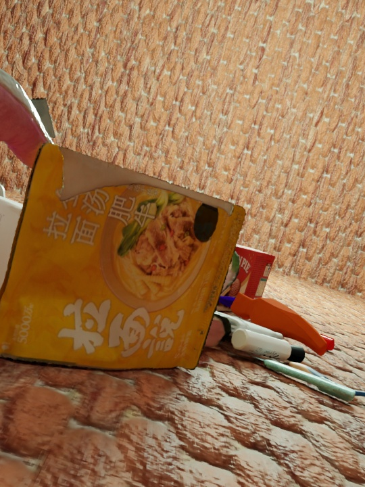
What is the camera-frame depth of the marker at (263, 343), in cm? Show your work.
Edges: (230, 336), (304, 357)
True span across the view ≈ 9.1 cm
Span in the image = √((304 − 230)² + (357 − 336)²) = 77 px
Focal length ≈ 620 px
Depth = focal length × true span ÷ span in the image = 620 × 9.1 ÷ 77 = 73.3 cm
